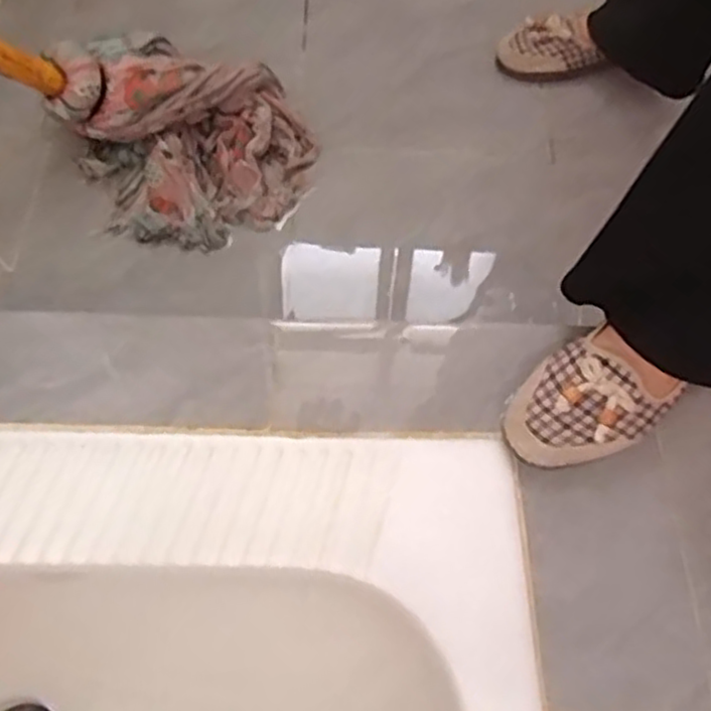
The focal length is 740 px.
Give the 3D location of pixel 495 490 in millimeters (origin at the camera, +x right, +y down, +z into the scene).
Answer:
(105, 101, 551)

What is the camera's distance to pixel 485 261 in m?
0.795

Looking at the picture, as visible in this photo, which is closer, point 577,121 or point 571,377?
point 571,377

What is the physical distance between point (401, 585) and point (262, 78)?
1.920ft

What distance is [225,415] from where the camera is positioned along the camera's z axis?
1.883ft

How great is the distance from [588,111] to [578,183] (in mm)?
122

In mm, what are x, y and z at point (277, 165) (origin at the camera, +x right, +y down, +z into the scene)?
(-89, -218, 852)

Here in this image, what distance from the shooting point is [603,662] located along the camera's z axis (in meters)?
0.496

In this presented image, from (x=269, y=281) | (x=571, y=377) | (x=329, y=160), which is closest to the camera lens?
(x=571, y=377)

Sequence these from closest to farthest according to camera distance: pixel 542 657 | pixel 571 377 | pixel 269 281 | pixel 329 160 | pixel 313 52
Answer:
pixel 542 657 < pixel 571 377 < pixel 269 281 < pixel 329 160 < pixel 313 52

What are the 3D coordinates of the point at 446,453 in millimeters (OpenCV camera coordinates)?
(69, 75, 564)

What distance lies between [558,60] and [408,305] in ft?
1.334

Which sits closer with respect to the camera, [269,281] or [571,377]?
[571,377]

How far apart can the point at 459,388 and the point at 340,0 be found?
2.200ft

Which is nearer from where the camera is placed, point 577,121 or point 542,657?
point 542,657

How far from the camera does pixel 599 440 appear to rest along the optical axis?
541mm

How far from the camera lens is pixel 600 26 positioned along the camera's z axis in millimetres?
946

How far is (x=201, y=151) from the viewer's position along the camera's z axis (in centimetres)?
84.3

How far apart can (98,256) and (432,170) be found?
0.390 meters

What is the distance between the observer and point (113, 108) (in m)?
0.794

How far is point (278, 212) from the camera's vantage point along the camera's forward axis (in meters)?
0.812

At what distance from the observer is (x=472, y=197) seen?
853 mm

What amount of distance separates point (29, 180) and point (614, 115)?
70.4 centimetres
